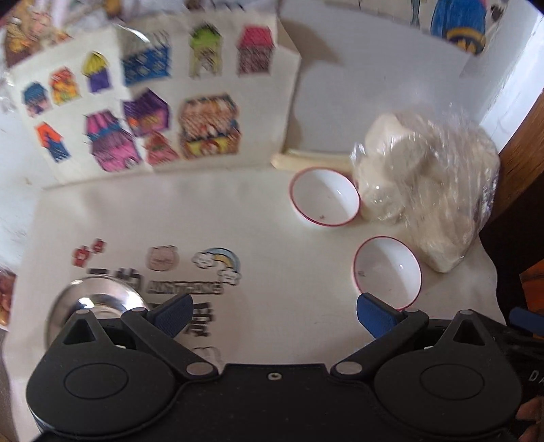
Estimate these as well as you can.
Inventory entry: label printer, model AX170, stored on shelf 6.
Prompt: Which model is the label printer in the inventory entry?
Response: The label printer is model AX170.

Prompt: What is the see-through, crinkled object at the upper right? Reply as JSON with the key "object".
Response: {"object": "plastic bag"}

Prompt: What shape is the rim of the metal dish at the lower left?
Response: Round

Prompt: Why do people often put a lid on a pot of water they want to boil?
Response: A lid keeps the heat in, so the water boils sooner.

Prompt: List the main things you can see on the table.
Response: Two white cups, a clear plastic bag, a round metal dish, a patterned cloth

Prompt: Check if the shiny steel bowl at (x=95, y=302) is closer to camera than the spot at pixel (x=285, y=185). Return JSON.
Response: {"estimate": true}

